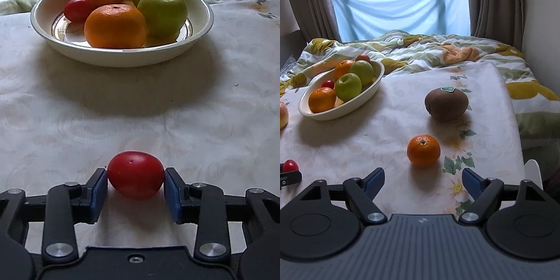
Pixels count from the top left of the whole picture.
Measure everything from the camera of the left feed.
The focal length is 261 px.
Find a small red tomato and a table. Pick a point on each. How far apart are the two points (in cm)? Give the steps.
Small red tomato: at (136, 174), depth ≈ 13.9 cm
Table: at (171, 117), depth ≈ 20.4 cm
Offset in the image plane ≈ 4.1 cm
Depth offset = 20.4 − 13.9 = 6.5 cm
Straight-line distance = √(offset in the image plane² + depth offset²) = √(4.1² + 6.5²) = 7.7 cm
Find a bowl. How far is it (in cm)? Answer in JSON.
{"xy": [122, 54], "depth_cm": 20.2}
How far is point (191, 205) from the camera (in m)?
0.100
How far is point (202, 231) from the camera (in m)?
0.071
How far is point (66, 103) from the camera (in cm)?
21.0
